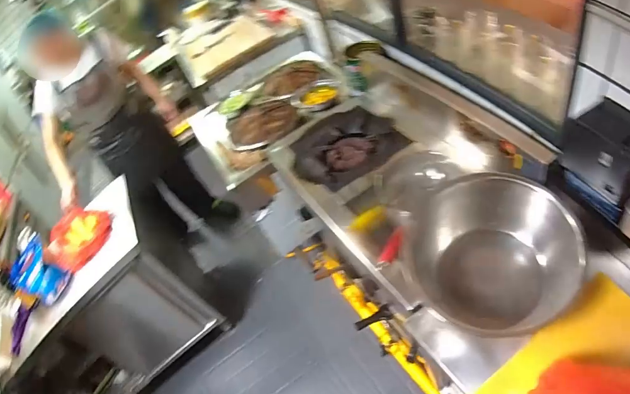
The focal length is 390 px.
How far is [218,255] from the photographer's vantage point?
7.437 feet

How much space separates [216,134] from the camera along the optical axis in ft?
5.327

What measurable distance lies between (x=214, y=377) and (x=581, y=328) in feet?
4.905

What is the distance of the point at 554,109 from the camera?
81.0 cm

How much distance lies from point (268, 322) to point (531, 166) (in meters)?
1.276

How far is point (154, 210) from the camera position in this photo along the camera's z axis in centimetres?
197.7

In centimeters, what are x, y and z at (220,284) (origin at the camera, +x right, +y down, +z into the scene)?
(-48.5, 41.5, 186.2)

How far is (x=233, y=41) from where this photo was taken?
2.086m

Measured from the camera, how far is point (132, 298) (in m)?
1.282

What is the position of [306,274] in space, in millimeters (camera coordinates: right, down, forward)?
(-41, 334, 1669)

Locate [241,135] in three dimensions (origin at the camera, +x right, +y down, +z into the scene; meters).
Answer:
(-0.277, -0.228, 1.403)

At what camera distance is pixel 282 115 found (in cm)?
141.3

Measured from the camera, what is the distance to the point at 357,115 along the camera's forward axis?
49.20 inches

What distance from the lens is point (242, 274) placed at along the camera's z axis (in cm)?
187.8
